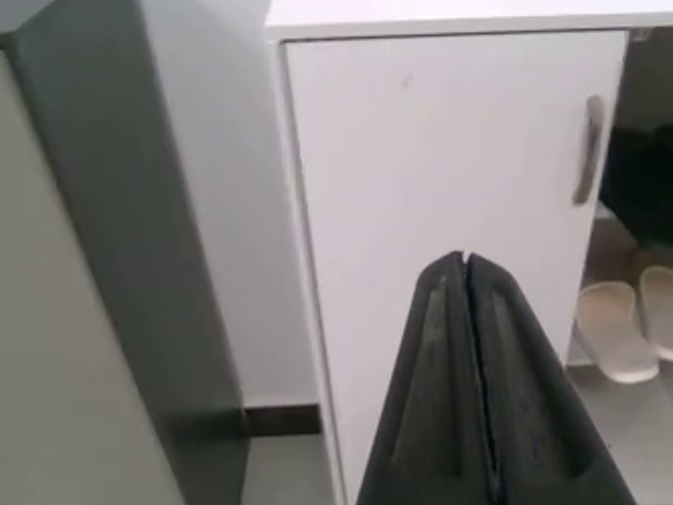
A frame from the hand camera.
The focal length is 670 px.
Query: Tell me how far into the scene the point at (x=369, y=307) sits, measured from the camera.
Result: Close to 568 mm.
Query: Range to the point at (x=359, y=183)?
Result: Close to 501 mm.
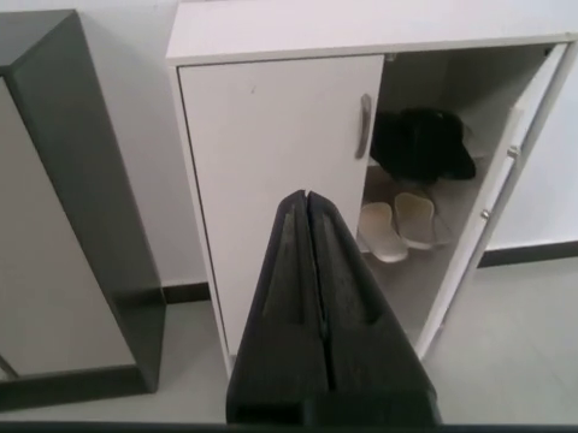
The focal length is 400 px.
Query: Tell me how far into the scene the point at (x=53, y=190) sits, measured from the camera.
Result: Close to 485 mm.
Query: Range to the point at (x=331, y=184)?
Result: Close to 542 mm.
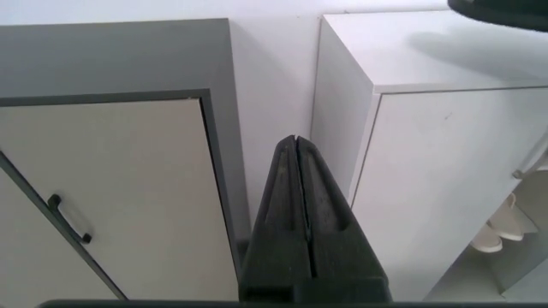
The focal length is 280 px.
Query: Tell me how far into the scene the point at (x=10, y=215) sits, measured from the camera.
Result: Close to 363 mm.
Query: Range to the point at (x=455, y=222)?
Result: Close to 434 mm.
